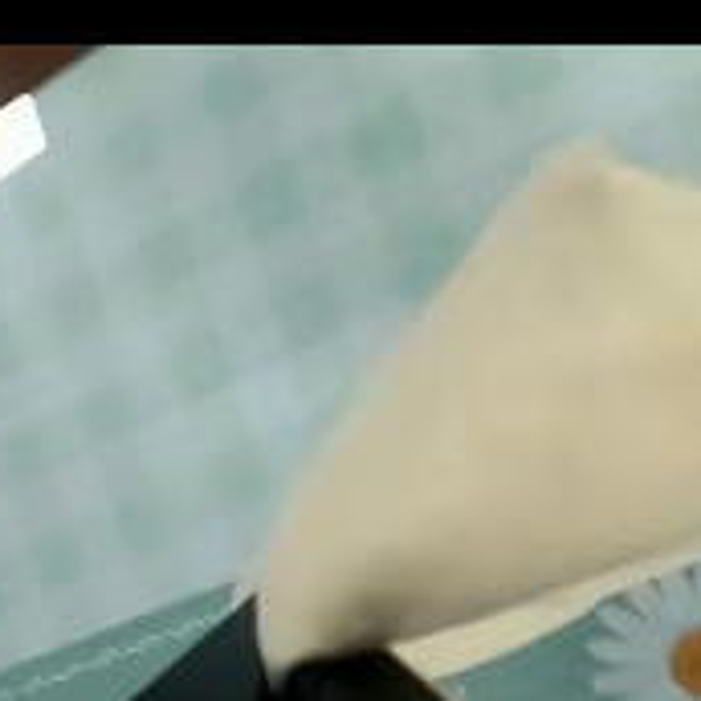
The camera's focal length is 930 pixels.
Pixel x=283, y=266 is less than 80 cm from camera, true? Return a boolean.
True
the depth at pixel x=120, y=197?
Around 63.4 cm.
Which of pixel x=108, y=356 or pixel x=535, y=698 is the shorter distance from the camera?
Pixel x=535, y=698.
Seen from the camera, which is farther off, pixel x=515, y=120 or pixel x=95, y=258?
Pixel x=95, y=258.
